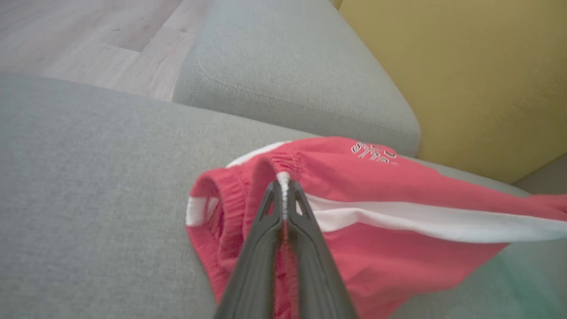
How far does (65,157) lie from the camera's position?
159 mm

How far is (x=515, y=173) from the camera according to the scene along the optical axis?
1.683ft

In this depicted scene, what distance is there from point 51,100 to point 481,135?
0.699m

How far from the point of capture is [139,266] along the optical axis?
12.9 cm

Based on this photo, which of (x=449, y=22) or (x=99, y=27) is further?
(x=99, y=27)

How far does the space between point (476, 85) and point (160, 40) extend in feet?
3.988

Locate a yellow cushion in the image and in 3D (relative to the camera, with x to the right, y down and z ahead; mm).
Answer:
[465,79], at (407, -199, 466)

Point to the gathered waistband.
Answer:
(230, 199)

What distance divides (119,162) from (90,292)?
0.095 metres

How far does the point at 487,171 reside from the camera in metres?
0.534

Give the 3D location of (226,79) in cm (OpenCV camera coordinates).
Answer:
(-9.7, -15.1, 36.4)

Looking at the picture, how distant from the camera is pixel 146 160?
179 mm

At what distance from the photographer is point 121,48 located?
869 mm

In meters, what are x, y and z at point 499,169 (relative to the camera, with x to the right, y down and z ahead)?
(0.545, 0.001, 0.522)

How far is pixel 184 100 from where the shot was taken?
0.367m

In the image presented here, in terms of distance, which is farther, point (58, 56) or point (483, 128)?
point (58, 56)

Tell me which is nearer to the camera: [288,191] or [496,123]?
[288,191]

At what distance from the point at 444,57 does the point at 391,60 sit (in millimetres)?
189

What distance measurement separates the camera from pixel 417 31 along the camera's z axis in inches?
23.78
